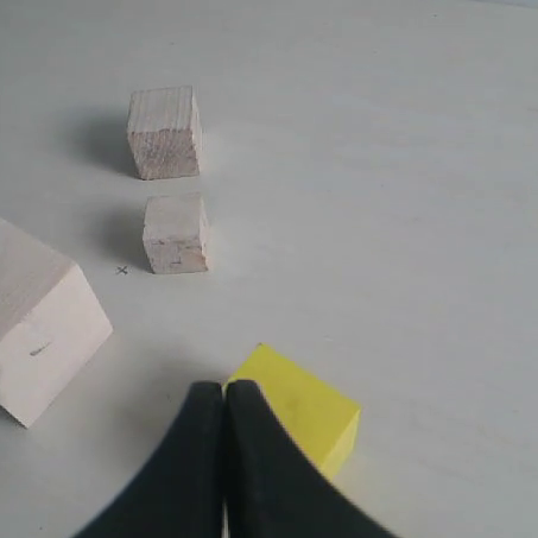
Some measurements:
Question: Would the robot find the smallest wooden cube at pixel 176,234 narrow enough for its fingers, which open to 1.9 cm?
Options: Yes | No
Answer: No

Question: The spot occupied by the largest pale wooden cube at pixel 11,315 is where the yellow cube at pixel 308,407 needs to end up; what move in the camera's left/right, up/down and forward/back directions gets it there?
Options: right 15.3 cm, down 4.2 cm, forward 3.2 cm | right 15.3 cm, up 4.2 cm, forward 3.2 cm | left 15.3 cm, up 4.2 cm, forward 3.2 cm | left 15.3 cm, down 4.2 cm, forward 3.2 cm
Answer: left 15.3 cm, up 4.2 cm, forward 3.2 cm

Question: Identify the direction, left or right, in which the small wooden cube at pixel 164,132 must move to be horizontally centred in the picture.
Options: right | left
Answer: right

Question: Toward the largest pale wooden cube at pixel 11,315, does the small wooden cube at pixel 164,132 need to move up or down in the image?
Options: up | down
Answer: down

Question: Horizontally in the photo, is the path from the smallest wooden cube at pixel 176,234 to the largest pale wooden cube at pixel 11,315 to the right or to the left?
Options: right | left
Answer: left

Question: Express, in the camera's frame, the shift needed to bring the yellow cube at pixel 308,407 to the location of the small pencil cross at pixel 121,270: left/right, up/down, forward/back.
Options: right 11.2 cm, up 6.4 cm, forward 14.1 cm | left 11.2 cm, up 6.4 cm, forward 14.1 cm | left 11.2 cm, down 6.4 cm, forward 14.1 cm | right 11.2 cm, down 6.4 cm, forward 14.1 cm
Answer: left 11.2 cm, up 6.4 cm, forward 14.1 cm

Question: Answer up or down. In the frame, which way is the largest pale wooden cube at pixel 11,315 from the smallest wooden cube at pixel 176,234?
Options: up | down
Answer: down

